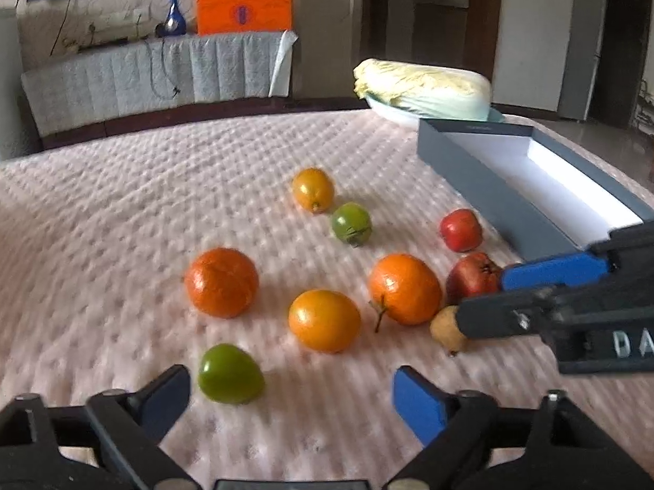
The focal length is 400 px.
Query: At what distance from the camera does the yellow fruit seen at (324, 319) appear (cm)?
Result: 18.5
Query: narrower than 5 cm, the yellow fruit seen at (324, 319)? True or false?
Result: True
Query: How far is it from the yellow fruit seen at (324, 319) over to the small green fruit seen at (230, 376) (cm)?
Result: 5.2
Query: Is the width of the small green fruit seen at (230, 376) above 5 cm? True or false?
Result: False
